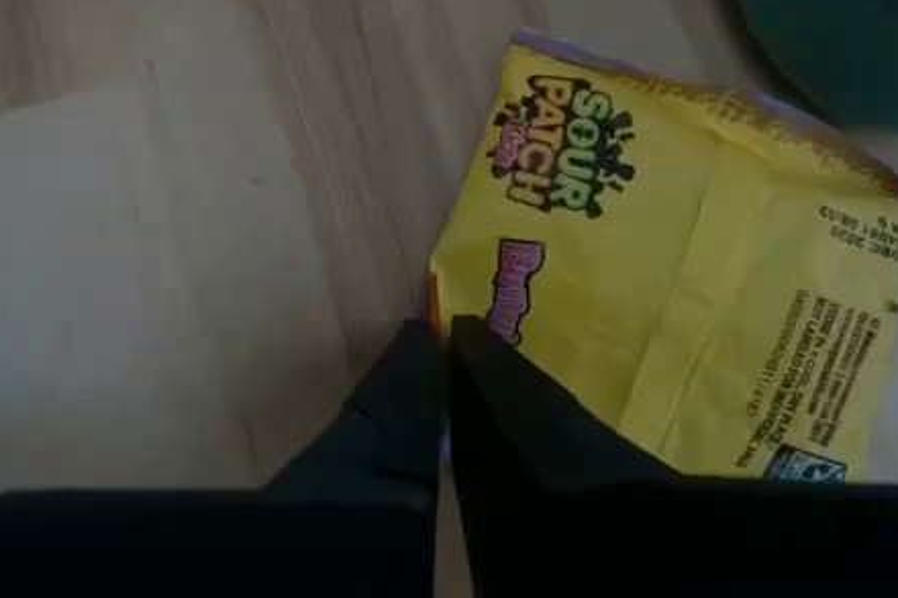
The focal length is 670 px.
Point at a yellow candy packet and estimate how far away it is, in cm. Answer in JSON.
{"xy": [678, 243], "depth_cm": 10.5}
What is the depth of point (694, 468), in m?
0.101
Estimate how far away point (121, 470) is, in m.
0.092
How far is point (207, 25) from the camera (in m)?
0.102
